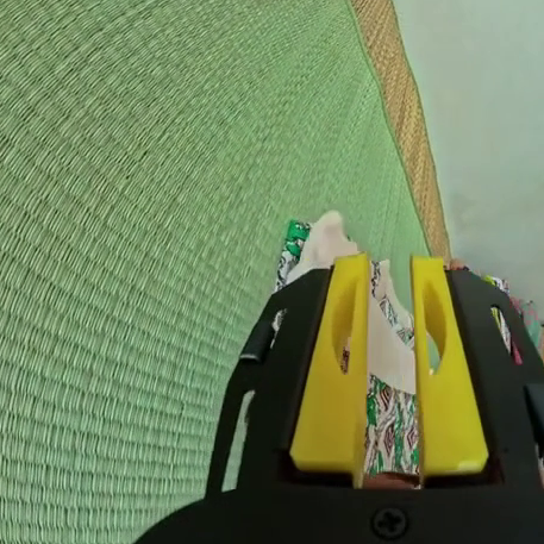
| the spot at [398, 176] vs the spot at [236, 119] farther | The spot at [398, 176] |
| closer to camera (the spot at [520, 138] vs the spot at [296, 72]) | The spot at [296, 72] |
| 3D dist the spot at [398, 176] to the spot at [250, 100] | 400 millimeters |
| the spot at [250, 100] minus the spot at [450, 436] depth | 182 millimeters |
| distance camera to the spot at [463, 155] | 810 millimeters |
| measured distance the spot at [463, 155] to the spot at [236, 119] | 837 millimeters |
